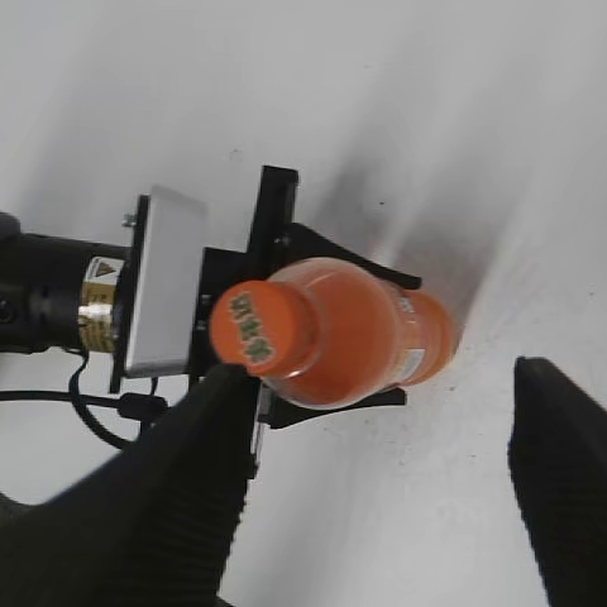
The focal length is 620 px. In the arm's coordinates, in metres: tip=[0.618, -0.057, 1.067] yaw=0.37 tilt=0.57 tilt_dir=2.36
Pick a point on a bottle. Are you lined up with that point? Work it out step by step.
Bottle: at (329, 334)
Where the gripper would land: (487, 358)
Offset right in the image ≈ -0.037 m
Offset up in the image ≈ 0.015 m
Image right, in the arm's axes = (cos(yaw), sin(yaw)) = (cos(0.37), sin(0.37)) = (0.932, 0.362)
Image up, in the arm's axes = (-sin(yaw), cos(yaw)) = (-0.362, 0.932)
Move = offset right × image right + offset up × image up = -0.037 × (0.932, 0.362) + 0.015 × (-0.362, 0.932) = (-0.040, 0.001) m
New position = tip + move = (0.618, -0.057) + (-0.040, 0.001) = (0.578, -0.056) m
Length of the move = √((-0.040)² + 0.001²) = 0.040 m
Lined up (within 0.02 m)? 0.040 ≥ 0.02, so no
